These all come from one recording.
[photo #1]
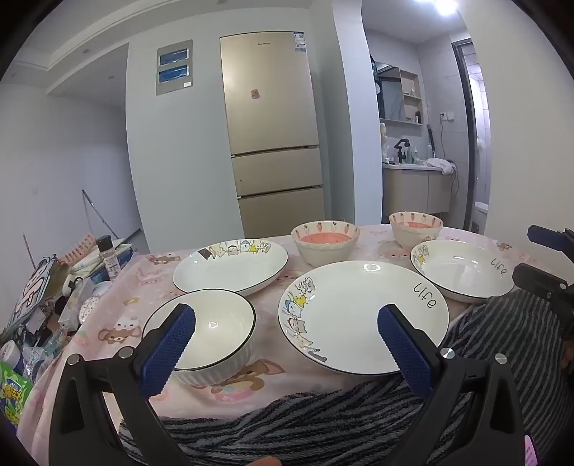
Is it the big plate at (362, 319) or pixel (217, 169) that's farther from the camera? Pixel (217, 169)
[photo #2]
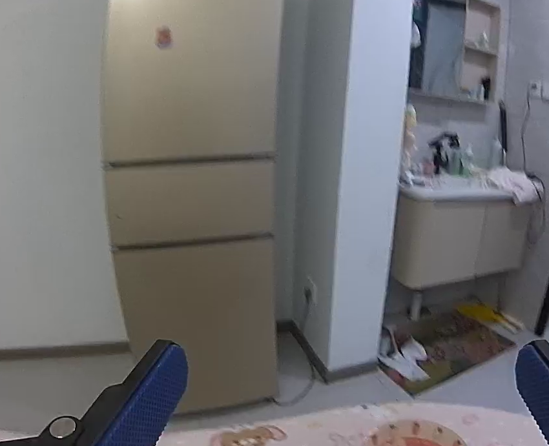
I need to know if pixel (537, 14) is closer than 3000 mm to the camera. Yep
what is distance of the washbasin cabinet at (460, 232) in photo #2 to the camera 1566 mm
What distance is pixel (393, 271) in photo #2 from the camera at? 1673 mm
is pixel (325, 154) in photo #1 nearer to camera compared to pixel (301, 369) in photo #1 Nope
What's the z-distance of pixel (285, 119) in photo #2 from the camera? 1709 mm
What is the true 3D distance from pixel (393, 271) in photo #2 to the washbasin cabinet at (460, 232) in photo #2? 343 mm
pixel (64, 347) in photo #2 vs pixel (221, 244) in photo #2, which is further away Pixel (64, 347) in photo #2
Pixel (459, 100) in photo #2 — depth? 1813 mm
